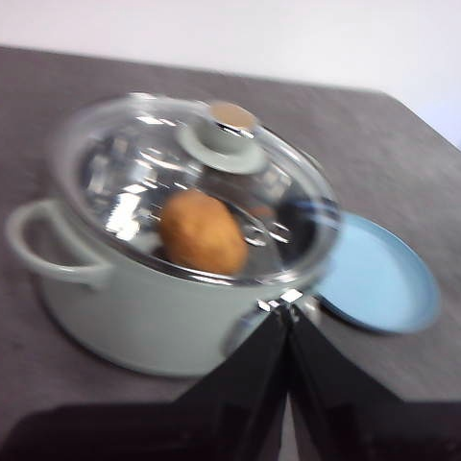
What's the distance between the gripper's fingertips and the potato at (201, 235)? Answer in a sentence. The distance separating the potato at (201, 235) from the fingertips is 244 mm.
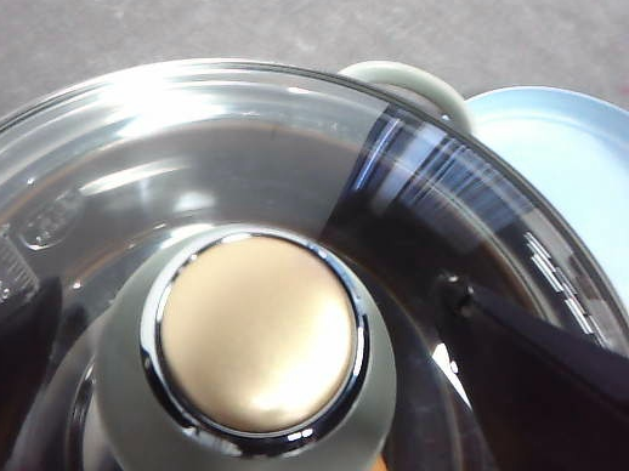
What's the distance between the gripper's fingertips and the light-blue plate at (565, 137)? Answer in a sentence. The distance separating the light-blue plate at (565, 137) from the fingertips is 333 mm.
